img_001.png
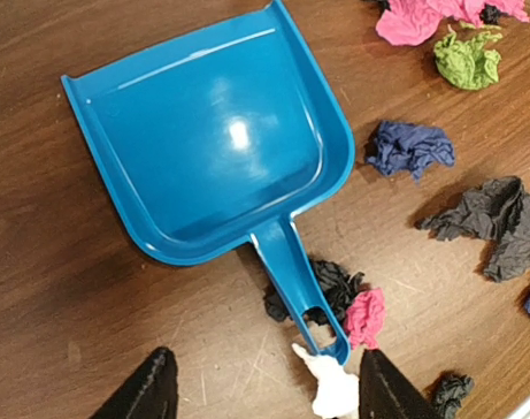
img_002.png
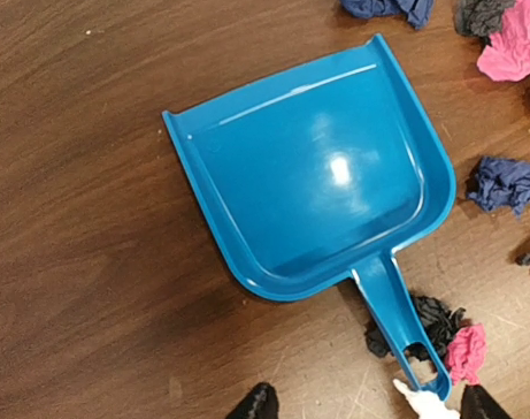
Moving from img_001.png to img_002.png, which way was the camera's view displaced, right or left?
left
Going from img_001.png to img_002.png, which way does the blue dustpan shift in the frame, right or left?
right
